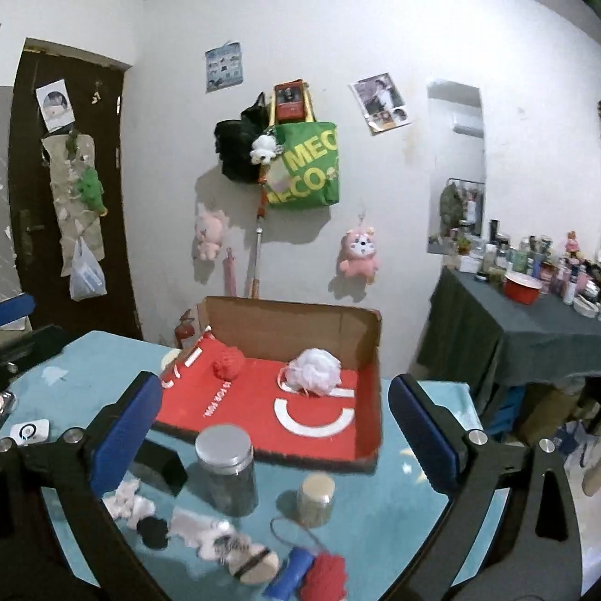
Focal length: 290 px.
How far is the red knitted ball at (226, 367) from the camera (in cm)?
56.3
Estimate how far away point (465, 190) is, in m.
1.043
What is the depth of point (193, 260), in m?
1.562
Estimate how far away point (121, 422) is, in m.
0.074
